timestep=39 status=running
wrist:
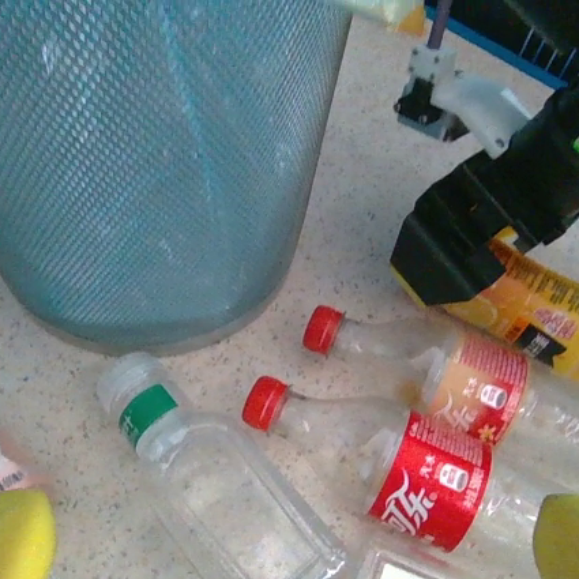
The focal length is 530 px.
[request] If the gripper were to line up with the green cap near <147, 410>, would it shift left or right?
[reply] Left.
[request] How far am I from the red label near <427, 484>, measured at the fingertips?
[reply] 18.3 centimeters.
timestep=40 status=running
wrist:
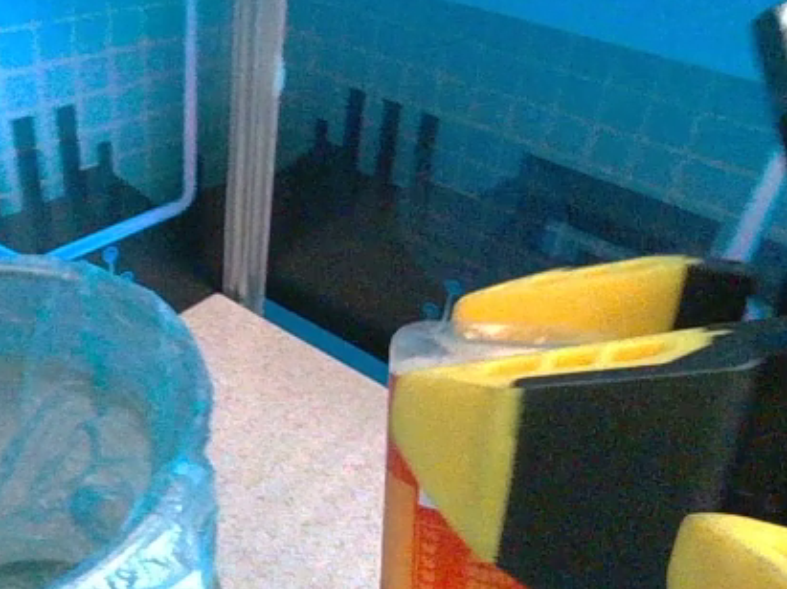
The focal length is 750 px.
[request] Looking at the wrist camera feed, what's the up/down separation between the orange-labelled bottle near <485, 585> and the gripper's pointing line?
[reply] Down by 5.6 centimeters.
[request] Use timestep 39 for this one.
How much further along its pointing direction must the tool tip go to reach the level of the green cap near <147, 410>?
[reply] 16.0 centimeters.
